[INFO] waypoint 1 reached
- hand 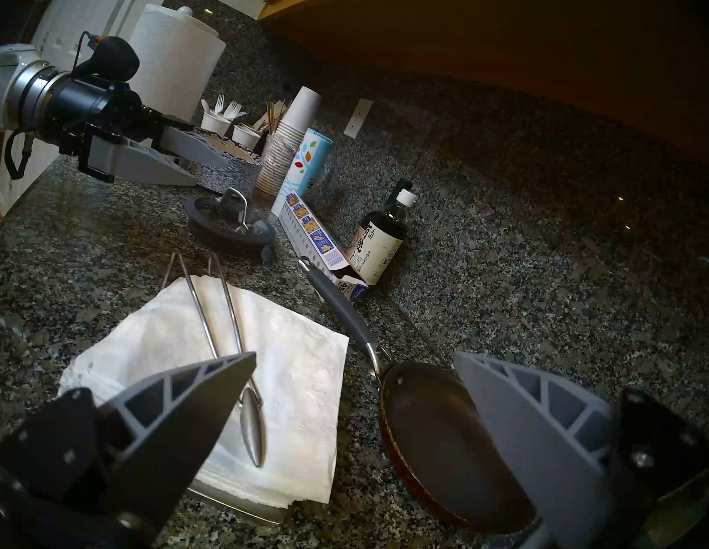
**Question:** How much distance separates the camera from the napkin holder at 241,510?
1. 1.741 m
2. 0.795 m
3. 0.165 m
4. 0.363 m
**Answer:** 3.

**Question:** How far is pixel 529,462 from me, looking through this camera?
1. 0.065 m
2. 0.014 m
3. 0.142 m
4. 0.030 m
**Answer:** 1.

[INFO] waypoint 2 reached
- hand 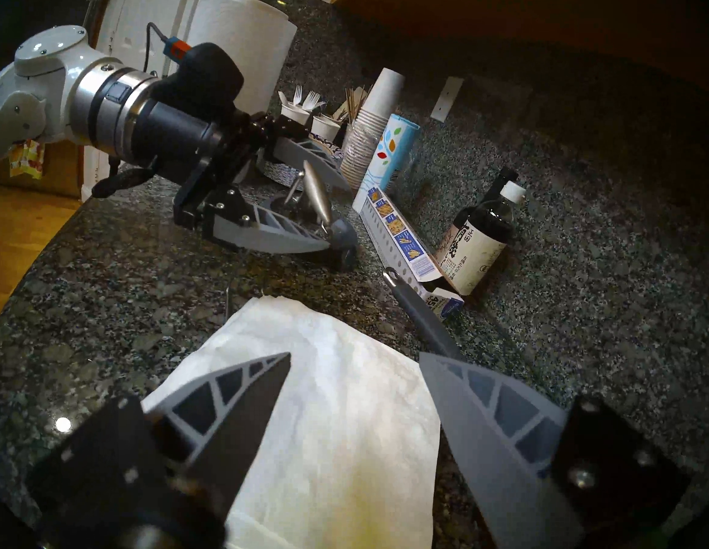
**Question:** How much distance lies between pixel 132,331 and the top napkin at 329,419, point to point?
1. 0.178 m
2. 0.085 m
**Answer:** 1.

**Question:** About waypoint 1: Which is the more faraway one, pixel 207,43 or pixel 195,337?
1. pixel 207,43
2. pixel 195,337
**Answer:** 1.

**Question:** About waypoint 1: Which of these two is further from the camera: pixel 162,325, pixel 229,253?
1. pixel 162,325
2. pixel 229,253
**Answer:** 2.

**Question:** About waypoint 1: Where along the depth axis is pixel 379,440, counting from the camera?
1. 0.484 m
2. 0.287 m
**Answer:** 2.

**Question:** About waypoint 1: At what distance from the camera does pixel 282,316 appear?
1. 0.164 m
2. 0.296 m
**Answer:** 2.

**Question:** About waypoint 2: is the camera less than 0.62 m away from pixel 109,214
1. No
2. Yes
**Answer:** 2.

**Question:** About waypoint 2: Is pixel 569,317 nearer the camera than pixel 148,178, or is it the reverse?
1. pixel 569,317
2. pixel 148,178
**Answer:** 2.

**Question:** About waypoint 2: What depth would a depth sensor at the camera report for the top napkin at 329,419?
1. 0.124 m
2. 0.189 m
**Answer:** 2.

